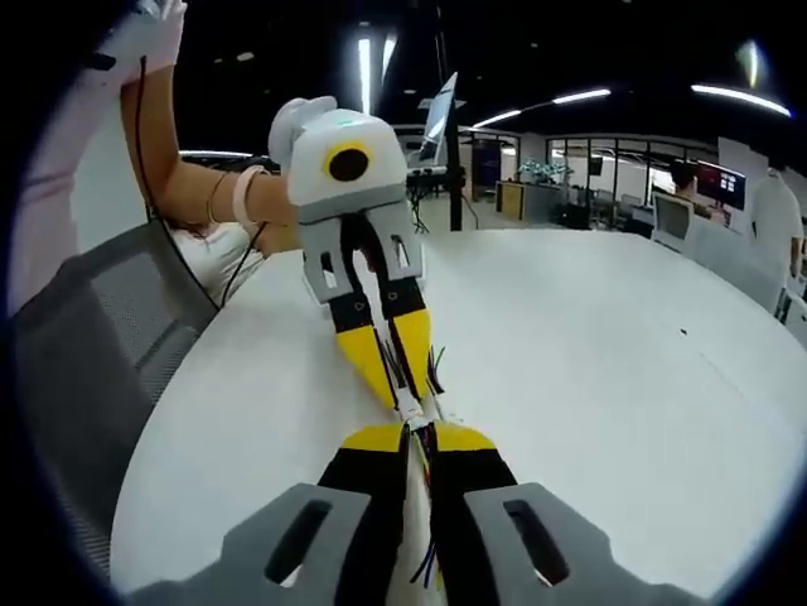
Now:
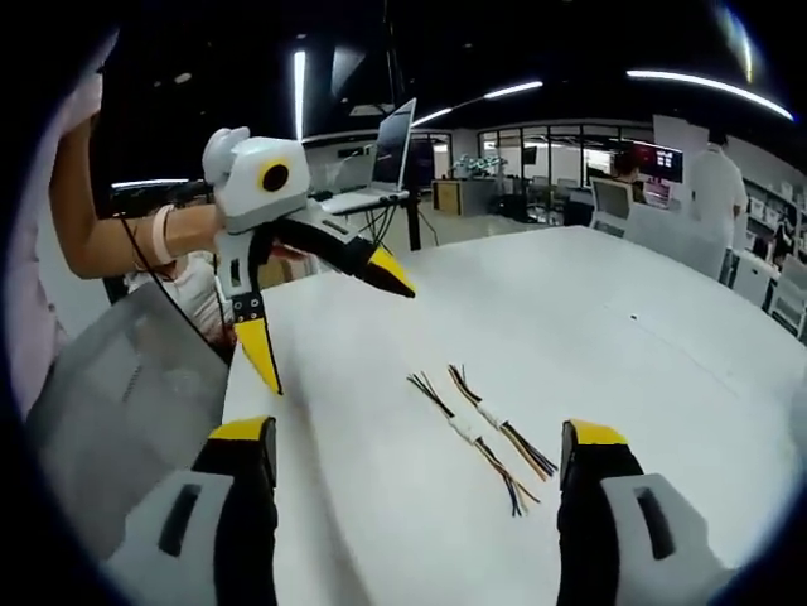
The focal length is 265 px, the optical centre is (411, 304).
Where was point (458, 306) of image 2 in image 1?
[468, 285]
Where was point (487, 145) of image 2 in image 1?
[555, 153]
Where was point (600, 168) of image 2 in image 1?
[665, 188]
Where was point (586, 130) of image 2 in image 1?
[654, 148]
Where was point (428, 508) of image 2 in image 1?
hidden
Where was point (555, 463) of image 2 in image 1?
hidden
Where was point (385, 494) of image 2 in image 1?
[272, 468]
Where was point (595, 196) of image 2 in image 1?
[656, 213]
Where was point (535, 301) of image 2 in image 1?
[563, 294]
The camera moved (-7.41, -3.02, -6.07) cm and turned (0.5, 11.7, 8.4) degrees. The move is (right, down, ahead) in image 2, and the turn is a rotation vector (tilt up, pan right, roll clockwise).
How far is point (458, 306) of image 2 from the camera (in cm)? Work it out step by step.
Match in image 1: (468, 285)
Lens distortion: small
Without the rotation = (468, 285) rotated by (-0.5, -11.7, -8.4) degrees = (410, 284)
Disparity in x = 410 - 458 = -48 px
Pixels from centre = 410 - 411 = -1 px
Depth = (focal length × move right - pixels from centre × move ahead) / disparity = (265 × (-7.41) - (-1) × (-6.07)) / (-48) = (-1963.65 - 6.07) / (-48) = -1969.72 / (-48) = 41.0 cm
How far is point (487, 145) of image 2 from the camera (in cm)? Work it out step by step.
Match in image 1: (555, 153)
Lens distortion: too large to triangulate
Estimated depth ≈ 556.1 cm
